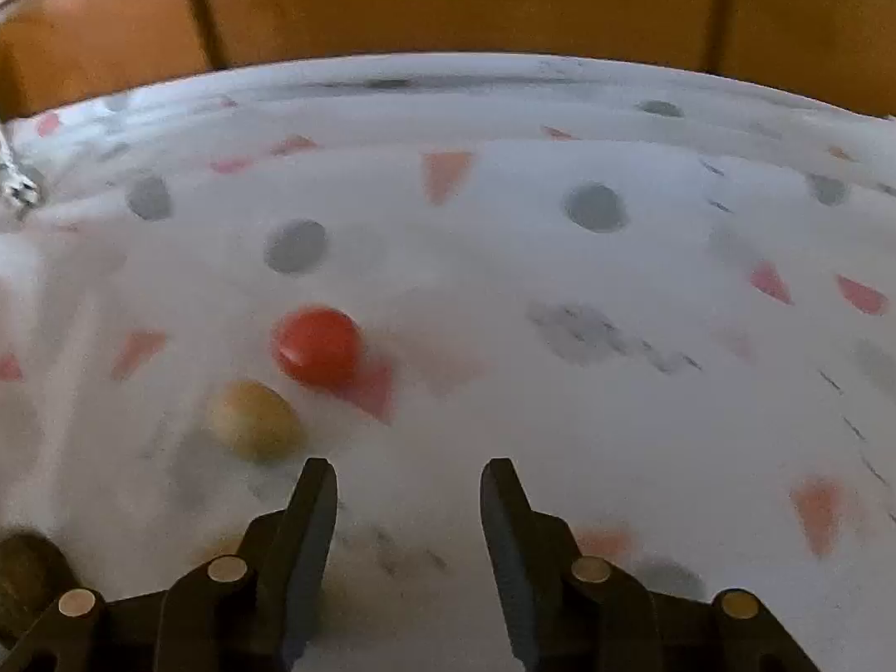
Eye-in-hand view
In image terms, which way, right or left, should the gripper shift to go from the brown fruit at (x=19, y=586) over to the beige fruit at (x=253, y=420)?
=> Right.
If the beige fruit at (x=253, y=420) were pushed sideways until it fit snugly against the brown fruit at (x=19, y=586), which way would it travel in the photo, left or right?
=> Left.
